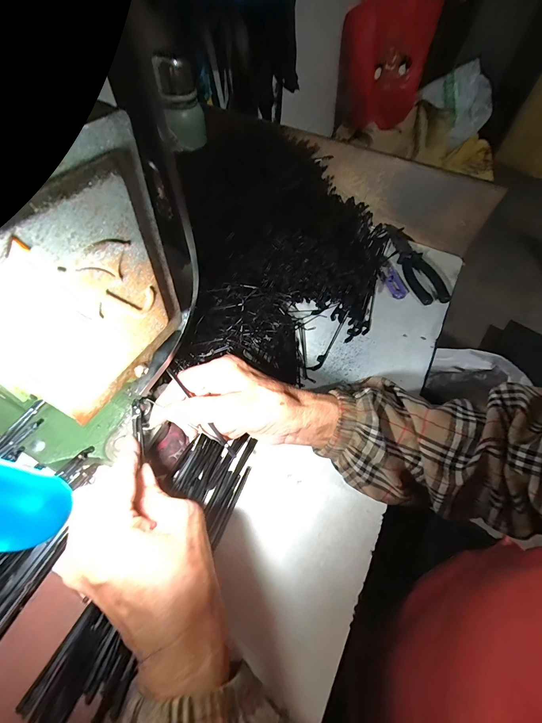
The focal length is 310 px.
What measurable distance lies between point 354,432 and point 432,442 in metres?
0.064

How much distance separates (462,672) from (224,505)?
21.0 cm

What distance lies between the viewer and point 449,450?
256 millimetres

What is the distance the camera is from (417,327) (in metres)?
0.423

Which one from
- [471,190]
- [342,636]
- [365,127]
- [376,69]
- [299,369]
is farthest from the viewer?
[365,127]

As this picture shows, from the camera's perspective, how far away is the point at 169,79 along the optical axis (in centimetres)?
49.7

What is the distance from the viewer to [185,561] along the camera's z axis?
0.174 metres

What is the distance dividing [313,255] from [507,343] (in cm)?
149.2

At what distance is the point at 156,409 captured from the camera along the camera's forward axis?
0.879 ft

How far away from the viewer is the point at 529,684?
0.568 ft

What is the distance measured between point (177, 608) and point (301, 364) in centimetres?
26.0

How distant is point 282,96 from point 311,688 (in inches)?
39.11

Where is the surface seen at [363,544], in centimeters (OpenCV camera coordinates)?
(8.0, 15.8, 27.1)

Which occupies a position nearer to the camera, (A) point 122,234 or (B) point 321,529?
(A) point 122,234

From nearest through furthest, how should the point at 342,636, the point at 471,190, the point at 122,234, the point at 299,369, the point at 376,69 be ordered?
the point at 122,234 < the point at 342,636 < the point at 299,369 < the point at 471,190 < the point at 376,69

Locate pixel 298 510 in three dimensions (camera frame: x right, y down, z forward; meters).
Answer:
(0.025, 0.135, 0.284)

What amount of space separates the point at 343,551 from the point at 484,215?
50.3 centimetres

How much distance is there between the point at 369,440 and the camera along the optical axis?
0.251 meters

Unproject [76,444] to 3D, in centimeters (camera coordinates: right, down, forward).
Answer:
(-17.9, 7.6, 28.6)

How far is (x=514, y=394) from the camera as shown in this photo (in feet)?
0.883

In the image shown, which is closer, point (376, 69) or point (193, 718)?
point (193, 718)

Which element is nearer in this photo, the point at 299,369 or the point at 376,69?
the point at 299,369

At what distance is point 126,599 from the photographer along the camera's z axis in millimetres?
163
